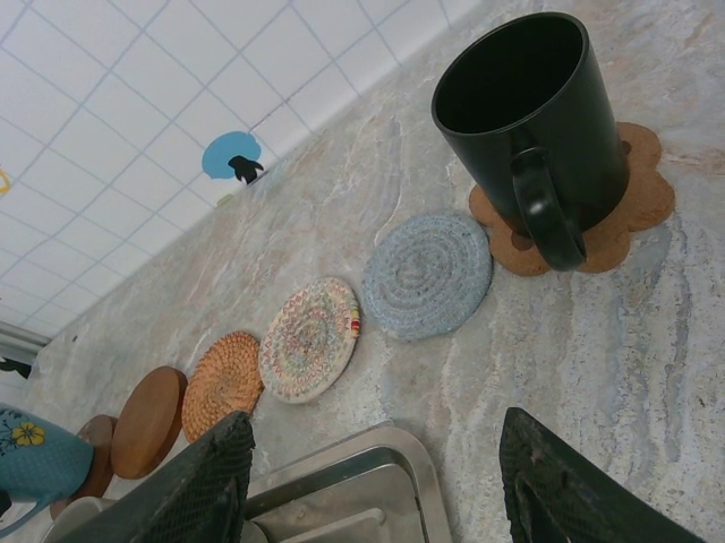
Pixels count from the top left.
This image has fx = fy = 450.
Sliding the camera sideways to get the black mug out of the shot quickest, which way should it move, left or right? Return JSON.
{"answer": "left"}
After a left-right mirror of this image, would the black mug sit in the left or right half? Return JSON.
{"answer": "left"}
